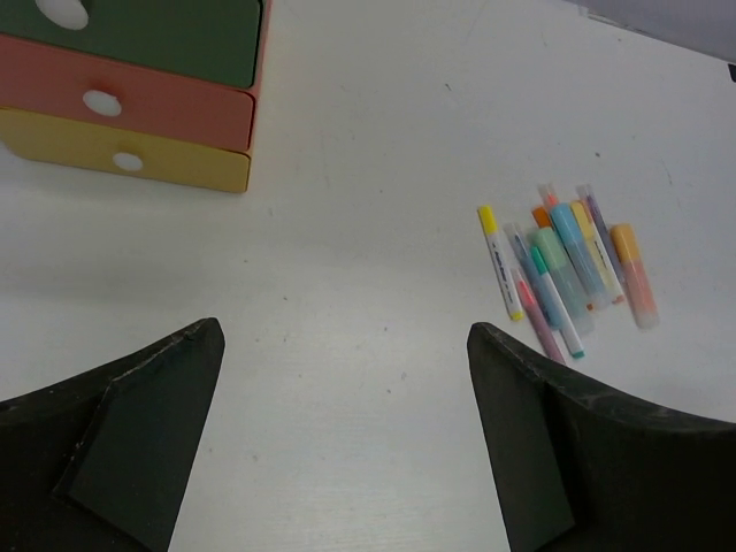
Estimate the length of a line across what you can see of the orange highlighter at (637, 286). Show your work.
True span ≈ 12.1 cm
Edges: (619, 224), (650, 328)
Apparent span = √((650 − 619)² + (328 − 224)²) = 109 px
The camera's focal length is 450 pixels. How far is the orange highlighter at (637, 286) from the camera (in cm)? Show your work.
Distance = focal length × true span / apparent span = 450 × 12.1 / 109 = 50.0 cm
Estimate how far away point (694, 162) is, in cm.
59.4
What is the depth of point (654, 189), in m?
0.560
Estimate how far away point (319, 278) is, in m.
0.410
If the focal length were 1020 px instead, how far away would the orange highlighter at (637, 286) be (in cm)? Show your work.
Distance = focal length × true span / apparent span = 1020 × 12.1 / 109 = 113.2 cm
